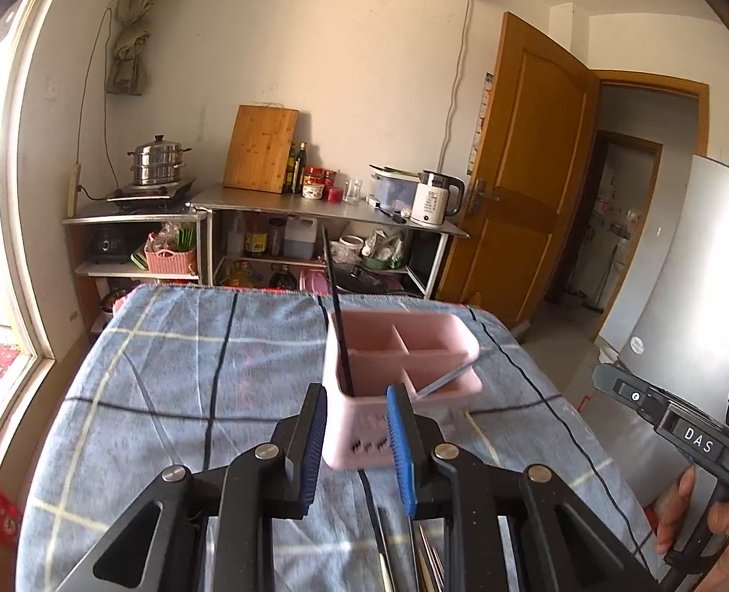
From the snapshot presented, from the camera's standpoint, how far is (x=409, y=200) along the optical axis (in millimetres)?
1453

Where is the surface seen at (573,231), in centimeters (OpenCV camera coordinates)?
(218.3, -70.5, 265.8)

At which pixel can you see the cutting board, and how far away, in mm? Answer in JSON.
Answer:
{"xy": [260, 148], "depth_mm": 1346}

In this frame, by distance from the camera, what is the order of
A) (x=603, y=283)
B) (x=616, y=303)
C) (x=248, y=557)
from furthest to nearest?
1. (x=603, y=283)
2. (x=616, y=303)
3. (x=248, y=557)

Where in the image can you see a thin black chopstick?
(336, 311)

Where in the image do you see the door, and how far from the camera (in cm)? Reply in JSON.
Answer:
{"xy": [525, 170], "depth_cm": 136.7}

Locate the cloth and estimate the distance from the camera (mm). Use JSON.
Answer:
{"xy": [161, 363], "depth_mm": 355}

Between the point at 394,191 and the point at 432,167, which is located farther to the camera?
the point at 432,167

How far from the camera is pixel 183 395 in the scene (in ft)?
1.048

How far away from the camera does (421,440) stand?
0.082 metres

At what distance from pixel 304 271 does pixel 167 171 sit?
0.862m

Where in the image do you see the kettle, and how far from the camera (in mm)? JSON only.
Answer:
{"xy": [434, 203], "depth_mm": 1267}

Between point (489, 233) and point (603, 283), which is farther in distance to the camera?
point (603, 283)

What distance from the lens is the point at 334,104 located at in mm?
1375

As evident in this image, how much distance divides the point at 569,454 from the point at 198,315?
0.628 metres

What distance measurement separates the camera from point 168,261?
109.6 cm

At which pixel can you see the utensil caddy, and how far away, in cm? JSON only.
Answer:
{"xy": [403, 363], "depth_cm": 29.8}

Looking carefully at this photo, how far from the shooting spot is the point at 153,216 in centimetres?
97.3

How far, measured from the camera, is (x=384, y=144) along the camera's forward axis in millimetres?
1527

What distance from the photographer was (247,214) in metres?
1.409

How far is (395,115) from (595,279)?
3243 millimetres

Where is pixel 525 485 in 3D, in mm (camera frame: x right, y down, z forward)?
(41, 47, 60)

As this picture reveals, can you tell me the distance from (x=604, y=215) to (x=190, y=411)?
400.1 centimetres
